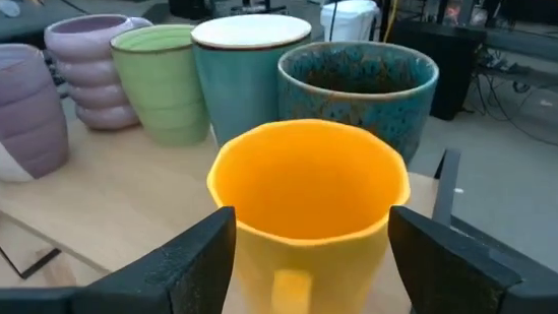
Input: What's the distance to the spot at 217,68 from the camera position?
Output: 239 mm.
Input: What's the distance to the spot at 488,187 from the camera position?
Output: 1720 mm.
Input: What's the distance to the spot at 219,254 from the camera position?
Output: 85 mm.
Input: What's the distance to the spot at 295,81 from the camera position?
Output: 187 mm.
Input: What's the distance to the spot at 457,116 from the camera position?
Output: 2332 mm.
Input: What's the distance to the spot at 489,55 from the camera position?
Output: 2358 mm.
